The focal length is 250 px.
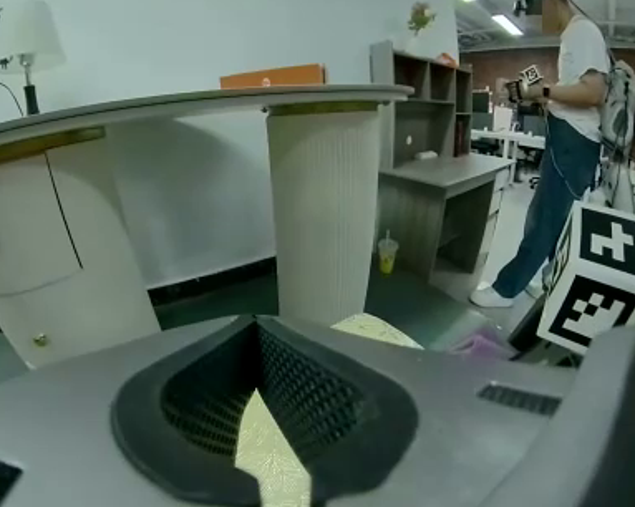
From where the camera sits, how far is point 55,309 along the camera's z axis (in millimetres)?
312

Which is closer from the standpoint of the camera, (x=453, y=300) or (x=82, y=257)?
(x=82, y=257)

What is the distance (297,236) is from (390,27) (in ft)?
3.978

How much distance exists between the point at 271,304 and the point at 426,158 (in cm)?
118.5

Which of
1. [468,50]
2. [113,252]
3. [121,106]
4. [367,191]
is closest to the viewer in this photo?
[121,106]

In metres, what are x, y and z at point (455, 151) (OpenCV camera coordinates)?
(0.878, -0.584, 1.447)

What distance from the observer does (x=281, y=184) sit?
0.581 meters

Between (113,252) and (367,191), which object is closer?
(113,252)

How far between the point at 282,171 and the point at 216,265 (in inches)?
24.70

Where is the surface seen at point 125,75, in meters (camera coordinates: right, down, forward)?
(-0.592, -0.555, 0.507)

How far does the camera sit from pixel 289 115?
47.2 cm

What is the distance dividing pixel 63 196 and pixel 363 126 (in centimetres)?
60.0

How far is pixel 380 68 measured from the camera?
972 mm

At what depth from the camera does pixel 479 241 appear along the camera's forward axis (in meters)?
1.408

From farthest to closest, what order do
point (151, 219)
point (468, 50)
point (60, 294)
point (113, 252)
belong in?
point (468, 50)
point (151, 219)
point (113, 252)
point (60, 294)

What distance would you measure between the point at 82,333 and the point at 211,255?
633 mm

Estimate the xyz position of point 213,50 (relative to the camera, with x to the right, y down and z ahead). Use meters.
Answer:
(-0.330, -0.694, 0.626)

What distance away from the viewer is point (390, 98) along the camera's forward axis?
44.5cm

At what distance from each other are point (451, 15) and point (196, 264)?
2133mm

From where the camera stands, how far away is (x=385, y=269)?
118.3cm

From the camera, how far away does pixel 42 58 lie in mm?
260

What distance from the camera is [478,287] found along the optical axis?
1.406 m

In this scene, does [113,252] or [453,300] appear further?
[453,300]
